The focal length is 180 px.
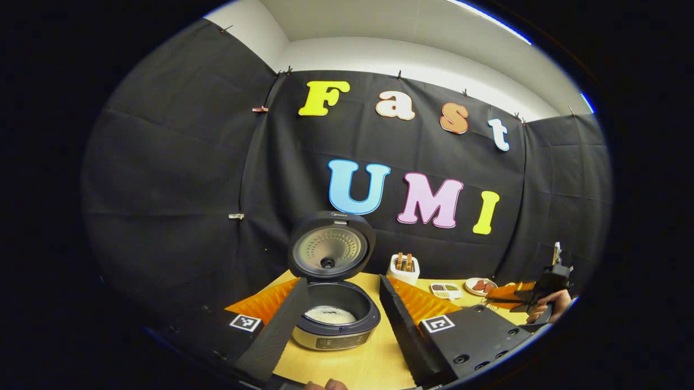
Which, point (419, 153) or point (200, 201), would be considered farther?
point (419, 153)

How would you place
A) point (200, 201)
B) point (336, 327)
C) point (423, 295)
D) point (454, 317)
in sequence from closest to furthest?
point (454, 317) → point (423, 295) → point (336, 327) → point (200, 201)

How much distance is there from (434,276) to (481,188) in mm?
664

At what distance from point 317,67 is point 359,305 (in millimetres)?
1518

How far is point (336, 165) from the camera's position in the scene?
3.134 ft

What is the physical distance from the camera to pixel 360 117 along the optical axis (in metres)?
0.942

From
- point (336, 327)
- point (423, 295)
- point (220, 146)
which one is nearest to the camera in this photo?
point (423, 295)

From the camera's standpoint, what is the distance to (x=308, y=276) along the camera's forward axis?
1.486 feet

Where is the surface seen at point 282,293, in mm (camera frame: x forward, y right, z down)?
(109, -49, 84)

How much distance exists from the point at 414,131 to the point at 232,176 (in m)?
1.067

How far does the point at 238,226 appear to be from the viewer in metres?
0.927

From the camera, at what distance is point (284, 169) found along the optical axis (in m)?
0.960

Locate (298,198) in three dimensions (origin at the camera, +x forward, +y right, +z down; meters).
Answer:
(0.965, -0.268, 0.023)

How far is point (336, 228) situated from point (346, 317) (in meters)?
0.316

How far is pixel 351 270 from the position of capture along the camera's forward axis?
1.614ft

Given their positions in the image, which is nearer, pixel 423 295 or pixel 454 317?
pixel 454 317

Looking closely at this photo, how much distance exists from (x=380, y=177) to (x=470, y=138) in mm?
655

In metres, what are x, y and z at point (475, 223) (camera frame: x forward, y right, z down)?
(0.849, 0.765, 0.190)

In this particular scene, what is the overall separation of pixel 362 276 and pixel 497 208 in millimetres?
935

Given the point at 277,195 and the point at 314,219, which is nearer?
the point at 314,219

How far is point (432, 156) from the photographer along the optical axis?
900mm

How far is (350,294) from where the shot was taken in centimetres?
44.7

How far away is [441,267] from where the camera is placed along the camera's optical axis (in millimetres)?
876
